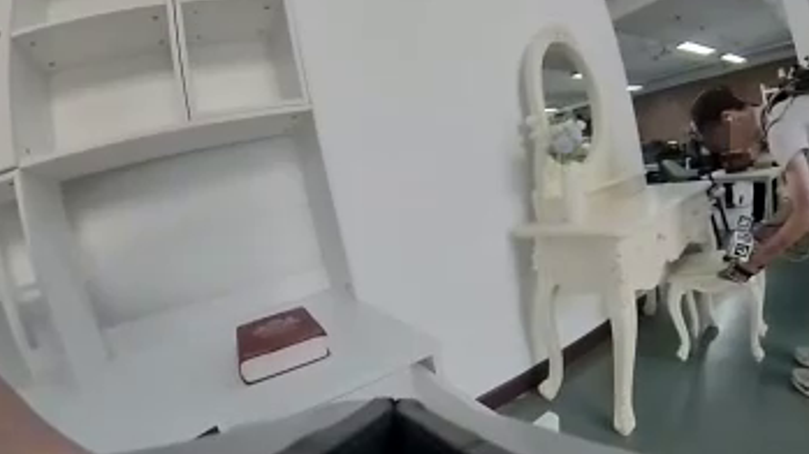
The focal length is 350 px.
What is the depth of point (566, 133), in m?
1.112
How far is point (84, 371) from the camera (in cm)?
61.5
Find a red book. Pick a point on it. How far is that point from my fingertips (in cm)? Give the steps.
Where the fingertips would meet: at (380, 401), depth ≈ 10.7 cm
Red book: at (279, 341), depth ≈ 59.7 cm
Forward = object depth − fingertip depth = 59.7 − 10.7 = 49.0 cm
Right of the fingertips ≈ -21.3 cm
Down from the fingertips ≈ 13.7 cm
Distance = √(forward² + right² + down²) = √(49.0² + (-21.3)² + 13.7²) = 55.2 cm
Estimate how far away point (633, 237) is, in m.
1.013
